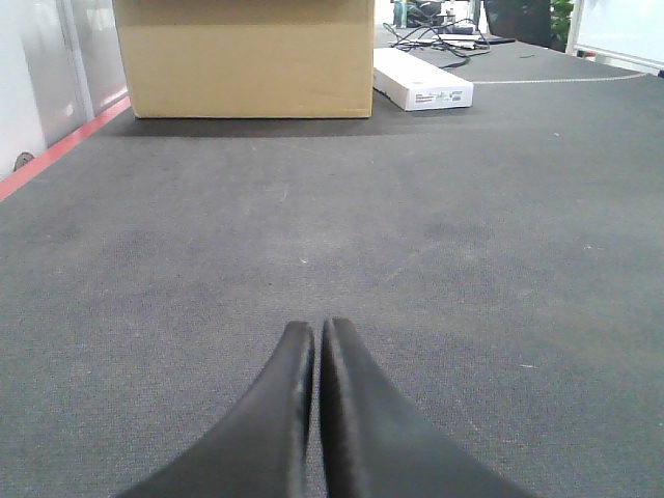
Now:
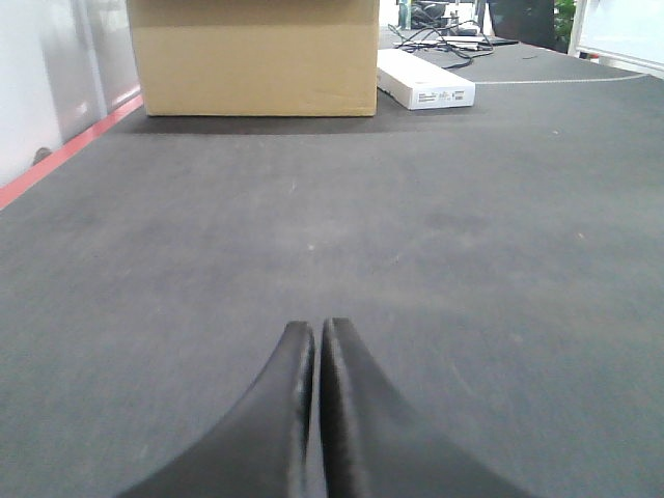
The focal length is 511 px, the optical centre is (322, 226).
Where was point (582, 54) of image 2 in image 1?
[580, 52]
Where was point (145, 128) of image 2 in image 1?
[133, 131]
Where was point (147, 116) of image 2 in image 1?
[135, 119]
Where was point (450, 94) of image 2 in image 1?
[448, 95]
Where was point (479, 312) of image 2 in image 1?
[485, 335]
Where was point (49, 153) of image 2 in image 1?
[31, 158]
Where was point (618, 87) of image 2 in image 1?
[619, 87]
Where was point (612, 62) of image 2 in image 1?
[609, 61]
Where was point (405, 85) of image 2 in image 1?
[401, 85]
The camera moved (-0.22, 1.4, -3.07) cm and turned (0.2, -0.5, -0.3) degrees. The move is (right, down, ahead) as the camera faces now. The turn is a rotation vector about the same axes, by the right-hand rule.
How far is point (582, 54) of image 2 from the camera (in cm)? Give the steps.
Match in image 1: (580, 52)
Lens distortion: small
With the camera's turn undone = (580, 52) rotated by (-0.2, 0.5, 0.3) degrees = (586, 55)
Disparity in x = 586 − 582 = 4 px, too small to triangulate
Depth by eye ≈ 177.6 cm
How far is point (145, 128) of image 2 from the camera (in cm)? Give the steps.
Match in image 1: (133, 131)
Lens distortion: small
With the camera's turn undone = (133, 131) rotated by (-0.2, 0.5, 0.3) degrees = (139, 132)
Disparity in x = 139 − 145 = -6 px, too small to triangulate
Depth by eye ≈ 85.5 cm
